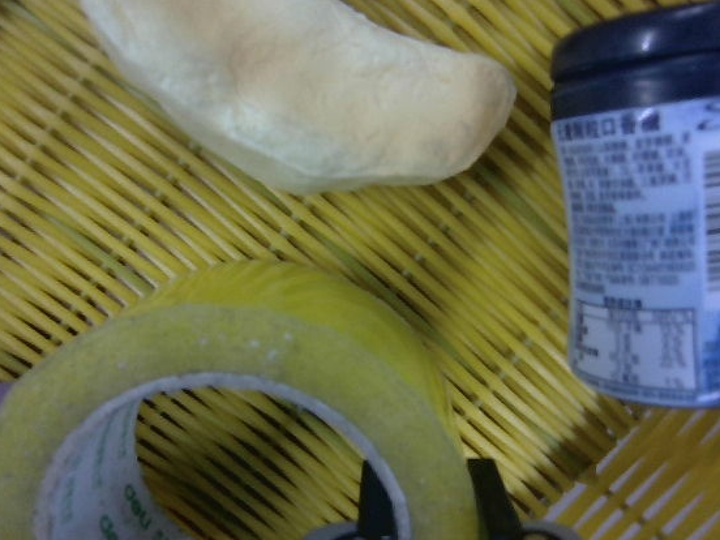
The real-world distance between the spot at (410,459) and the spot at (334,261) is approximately 2.6 inches.
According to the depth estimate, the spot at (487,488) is 5.5 inches from the camera.
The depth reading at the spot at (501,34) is 6.1 inches.
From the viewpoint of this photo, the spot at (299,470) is 7.2 inches away.
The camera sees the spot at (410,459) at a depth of 4.8 inches.
